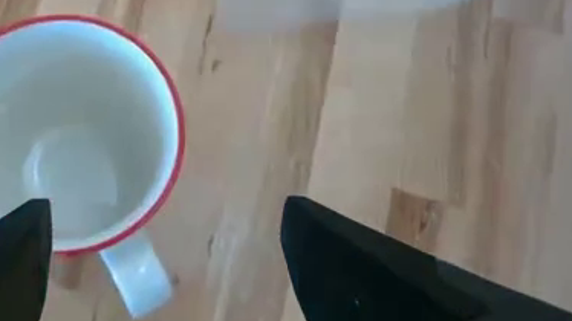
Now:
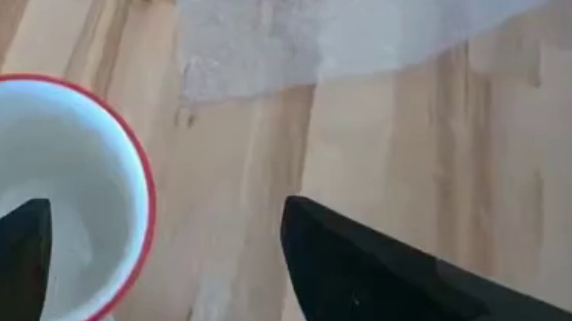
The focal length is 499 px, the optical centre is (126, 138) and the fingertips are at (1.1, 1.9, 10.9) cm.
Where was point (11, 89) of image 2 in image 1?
[50, 30]
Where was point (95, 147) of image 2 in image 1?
[128, 88]
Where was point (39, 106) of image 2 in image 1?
[76, 46]
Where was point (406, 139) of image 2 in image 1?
[423, 83]
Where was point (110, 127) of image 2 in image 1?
[145, 64]
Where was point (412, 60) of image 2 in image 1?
[434, 6]
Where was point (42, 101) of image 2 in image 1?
[78, 42]
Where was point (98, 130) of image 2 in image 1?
[133, 67]
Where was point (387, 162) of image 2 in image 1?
[404, 105]
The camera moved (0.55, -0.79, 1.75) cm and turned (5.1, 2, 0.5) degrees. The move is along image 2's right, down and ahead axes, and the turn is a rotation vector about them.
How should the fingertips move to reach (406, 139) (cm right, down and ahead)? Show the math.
Match in image 1: (423, 83)
Lens distortion: small, but the shift is too small to rely on once the turn is undone
Estimated depth ≈ 28.1 cm
Right of the camera = (x − centre x) × depth ÷ focal length = (406 − 126) × 28.1 ÷ 499 = 15.8 cm
Down from the camera = (y − centre y) × depth ÷ focal length = (139 − 138) × 28.1 ÷ 499 = 0.1 cm
From the fingertips = (right, down, depth) − fingertips = (15.8, 0.1, 28.1) − (1.1, 1.9, 10.9) = (14.7, -1.8, 17.2) cm
Is that point where the fingertips would close? no
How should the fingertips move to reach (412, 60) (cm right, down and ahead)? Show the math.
Match in image 1: (434, 6)
Lens distortion: small
With the camera's turn undone = (434, 6) rotated by (-5.1, -2, -0.5) degrees = (404, 52)
Parallax in x = 404 − 412 = -8 px, too small to triangulate
Estimated depth ≈ 29.9 cm
Right of the camera ≈ 17.3 cm
Down from the camera ≈ -4.7 cm
From the fingertips = (right, down, depth) − fingertips = (17.3, -4.7, 29.9) − (1.1, 1.9, 10.9) = (16.2, -6.6, 19.0) cm
Is that point where the fingertips would close? no
